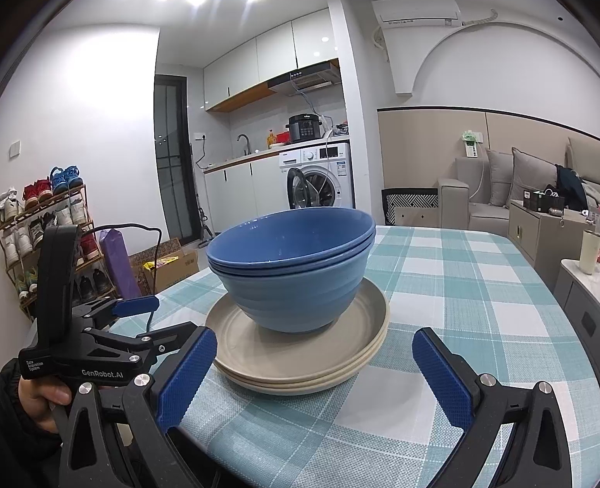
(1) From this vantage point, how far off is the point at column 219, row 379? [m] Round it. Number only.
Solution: 0.20
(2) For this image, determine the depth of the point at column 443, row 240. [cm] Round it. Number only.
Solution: 50
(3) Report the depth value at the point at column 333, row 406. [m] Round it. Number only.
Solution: 0.16
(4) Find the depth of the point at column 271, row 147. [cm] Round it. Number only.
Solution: 235
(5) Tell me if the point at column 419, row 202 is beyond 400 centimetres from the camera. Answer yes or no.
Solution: no
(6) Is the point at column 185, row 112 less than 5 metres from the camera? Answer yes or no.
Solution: yes
